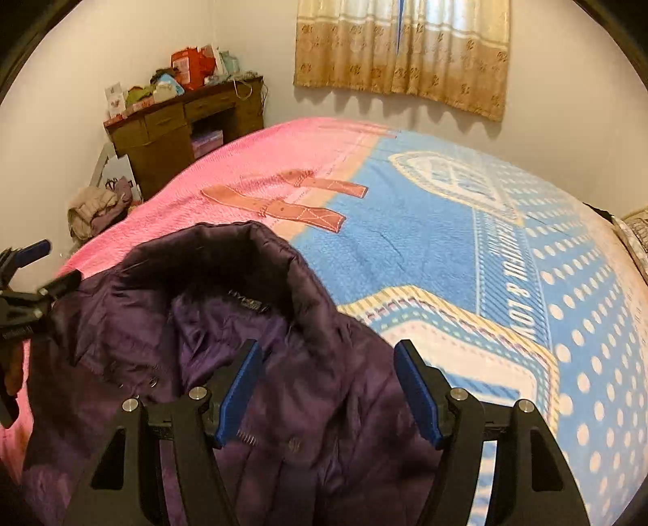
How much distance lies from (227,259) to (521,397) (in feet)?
0.980

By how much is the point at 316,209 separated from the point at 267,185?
0.123 meters

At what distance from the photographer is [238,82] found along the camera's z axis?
3.911 feet

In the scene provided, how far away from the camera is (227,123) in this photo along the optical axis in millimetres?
1386

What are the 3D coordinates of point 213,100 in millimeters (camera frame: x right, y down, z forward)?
(-702, -1112, 1120)

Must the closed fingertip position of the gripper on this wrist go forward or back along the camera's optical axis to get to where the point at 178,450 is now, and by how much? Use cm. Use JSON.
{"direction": "back", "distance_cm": 8.4}

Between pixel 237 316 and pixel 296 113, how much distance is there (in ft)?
6.056

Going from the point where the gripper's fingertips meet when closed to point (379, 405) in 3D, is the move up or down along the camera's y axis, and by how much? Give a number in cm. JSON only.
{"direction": "down", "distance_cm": 4.4}

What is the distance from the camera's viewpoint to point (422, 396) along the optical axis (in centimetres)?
7.4

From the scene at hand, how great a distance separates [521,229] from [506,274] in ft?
0.556

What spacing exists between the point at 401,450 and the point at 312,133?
0.757 m

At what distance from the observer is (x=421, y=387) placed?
0.076 m

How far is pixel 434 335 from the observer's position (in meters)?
0.218

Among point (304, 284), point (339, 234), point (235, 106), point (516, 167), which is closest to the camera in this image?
point (304, 284)

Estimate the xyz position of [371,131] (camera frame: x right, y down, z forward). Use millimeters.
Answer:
(146, -483, 692)

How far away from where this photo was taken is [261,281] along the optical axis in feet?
0.617

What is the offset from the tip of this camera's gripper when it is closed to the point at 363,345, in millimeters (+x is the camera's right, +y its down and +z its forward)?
(24, 9, 36)

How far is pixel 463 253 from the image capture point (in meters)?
0.301

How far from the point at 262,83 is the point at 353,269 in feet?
6.161

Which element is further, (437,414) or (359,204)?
(359,204)

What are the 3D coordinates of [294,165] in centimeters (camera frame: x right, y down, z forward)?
(-6.7, -24.0, 47.8)

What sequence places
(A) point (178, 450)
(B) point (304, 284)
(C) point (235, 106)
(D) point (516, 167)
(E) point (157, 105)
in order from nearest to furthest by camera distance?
(A) point (178, 450) → (B) point (304, 284) → (D) point (516, 167) → (E) point (157, 105) → (C) point (235, 106)

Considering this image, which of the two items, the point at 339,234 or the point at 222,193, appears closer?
the point at 339,234

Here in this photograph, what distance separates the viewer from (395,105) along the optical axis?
125.2cm

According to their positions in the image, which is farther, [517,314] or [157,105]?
[157,105]

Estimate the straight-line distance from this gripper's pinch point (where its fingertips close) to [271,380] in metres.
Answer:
0.056

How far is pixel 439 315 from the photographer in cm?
23.4
